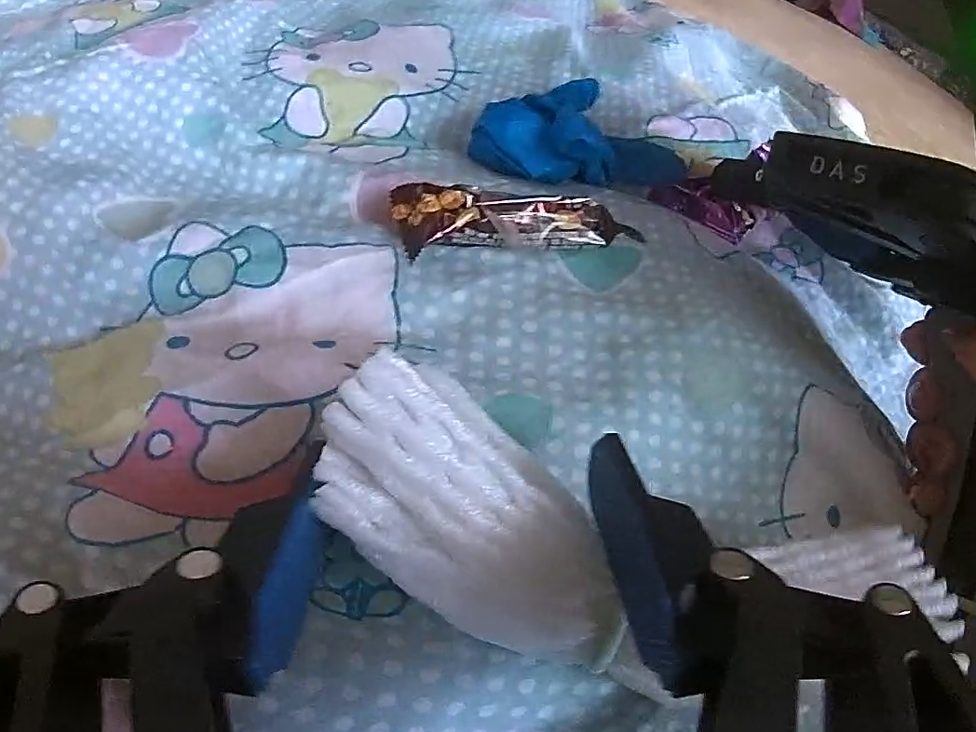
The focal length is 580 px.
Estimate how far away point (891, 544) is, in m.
0.11
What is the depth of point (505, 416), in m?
0.14
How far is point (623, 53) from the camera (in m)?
0.29
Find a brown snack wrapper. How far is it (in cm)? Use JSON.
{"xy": [428, 215], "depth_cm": 17.8}
